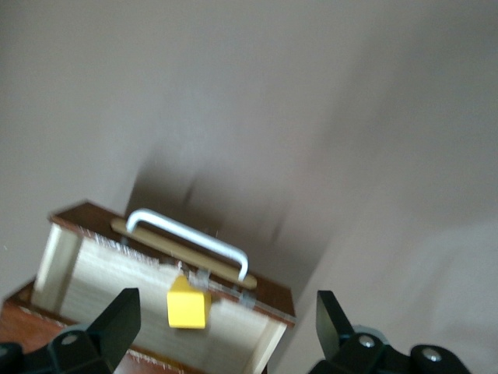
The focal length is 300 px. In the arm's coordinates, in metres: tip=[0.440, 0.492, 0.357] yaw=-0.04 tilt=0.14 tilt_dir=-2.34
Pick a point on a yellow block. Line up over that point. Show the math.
Yellow block: pixel (189, 304)
Where the gripper would land: (262, 176)
Offset right in the image ≈ -0.088 m
Offset up in the image ≈ -0.140 m
Image right, in the arm's axes = (cos(yaw), sin(yaw)) = (cos(-0.04), sin(-0.04)) = (0.999, -0.040)
Image up, in the arm's axes = (-sin(yaw), cos(yaw)) = (0.040, 0.999)
Move = offset right × image right + offset up × image up = -0.088 × (0.999, -0.040) + (-0.140) × (0.040, 0.999) = (-0.094, -0.136) m
Goal = tip + move = (0.440, 0.492) + (-0.094, -0.136) = (0.346, 0.356) m
Length of the move = √((-0.094)² + (-0.136)²) = 0.165 m
Lined up before the move (within 0.02 m)? 0.165 ≥ 0.02, so no
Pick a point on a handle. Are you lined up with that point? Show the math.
Handle: pixel (148, 216)
Where the gripper would land: (262, 176)
Offset right in the image ≈ -0.143 m
Offset up in the image ≈ -0.027 m
Image right, in the arm's axes = (cos(yaw), sin(yaw)) = (cos(-0.04), sin(-0.04)) = (0.999, -0.040)
Image up, in the arm's axes = (-sin(yaw), cos(yaw)) = (0.040, 0.999)
Move = offset right × image right + offset up × image up = -0.143 × (0.999, -0.040) + (-0.027) × (0.040, 0.999) = (-0.144, -0.021) m
Goal = tip + move = (0.440, 0.492) + (-0.144, -0.021) = (0.296, 0.471) m
Length of the move = √((-0.144)² + (-0.021)²) = 0.146 m
Lined up (within 0.02 m)? 0.146 ≥ 0.02, so no
